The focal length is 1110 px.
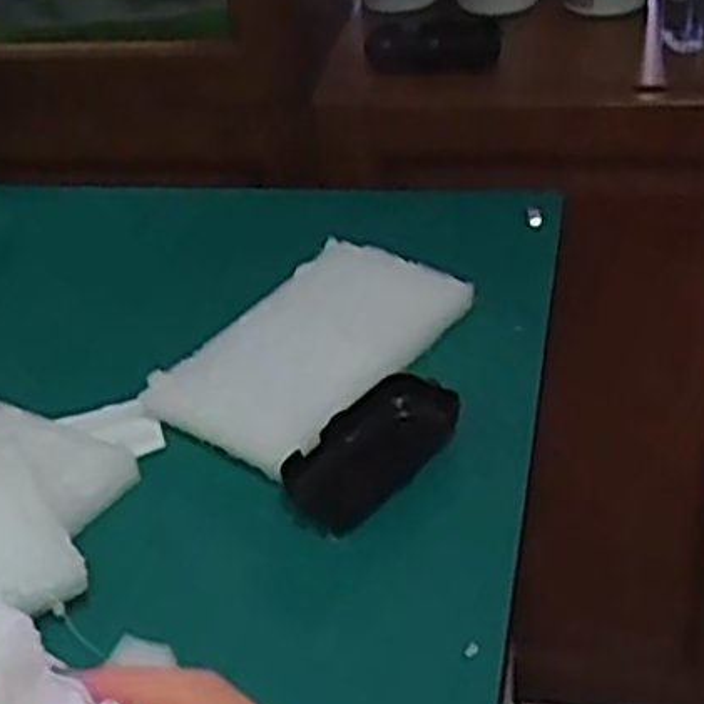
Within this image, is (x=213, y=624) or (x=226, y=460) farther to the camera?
(x=226, y=460)

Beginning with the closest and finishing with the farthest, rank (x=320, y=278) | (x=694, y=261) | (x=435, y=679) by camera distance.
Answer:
(x=435, y=679) → (x=320, y=278) → (x=694, y=261)

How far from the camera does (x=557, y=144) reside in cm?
90.7

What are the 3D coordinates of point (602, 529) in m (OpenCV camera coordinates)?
(0.274, 0.194, 1.218)

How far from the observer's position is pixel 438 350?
2.307 ft

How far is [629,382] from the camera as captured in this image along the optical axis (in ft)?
3.648

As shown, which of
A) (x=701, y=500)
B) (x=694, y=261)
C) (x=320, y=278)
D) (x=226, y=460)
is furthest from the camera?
(x=701, y=500)

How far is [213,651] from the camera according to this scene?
553mm

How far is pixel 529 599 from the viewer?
1.293m

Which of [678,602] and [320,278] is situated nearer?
[320,278]

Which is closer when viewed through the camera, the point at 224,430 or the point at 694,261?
the point at 224,430

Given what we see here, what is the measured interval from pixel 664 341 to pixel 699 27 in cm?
29.7

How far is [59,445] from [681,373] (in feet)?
2.211

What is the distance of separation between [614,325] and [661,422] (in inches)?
5.08

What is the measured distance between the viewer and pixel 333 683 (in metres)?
0.537

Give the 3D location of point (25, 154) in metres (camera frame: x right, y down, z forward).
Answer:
(-0.312, -0.189, 1.057)

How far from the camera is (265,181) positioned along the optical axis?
3.282 ft

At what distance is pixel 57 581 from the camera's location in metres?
0.559

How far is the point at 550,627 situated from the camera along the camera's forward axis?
130.3 centimetres

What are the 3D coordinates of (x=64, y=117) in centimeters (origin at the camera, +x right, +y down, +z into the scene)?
(-26.4, -21.5, 101.4)

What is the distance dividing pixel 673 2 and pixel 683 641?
0.694 m

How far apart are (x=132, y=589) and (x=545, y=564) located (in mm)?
771

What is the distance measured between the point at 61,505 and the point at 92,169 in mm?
503
